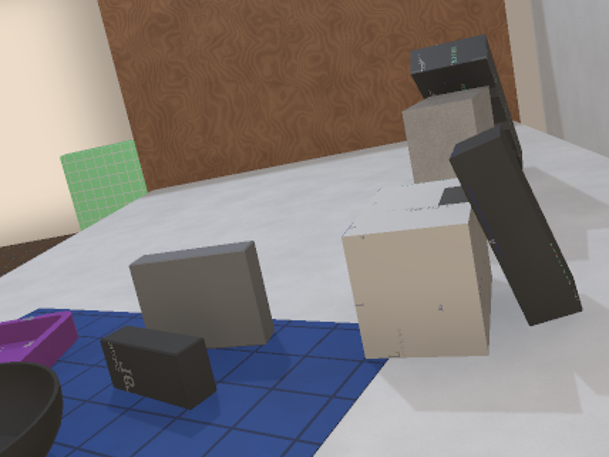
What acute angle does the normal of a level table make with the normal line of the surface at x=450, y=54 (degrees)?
53°
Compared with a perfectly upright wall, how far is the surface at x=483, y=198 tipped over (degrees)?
0°
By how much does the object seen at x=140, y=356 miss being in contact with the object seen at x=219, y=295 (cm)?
2.3cm
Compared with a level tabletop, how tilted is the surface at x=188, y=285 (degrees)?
90°
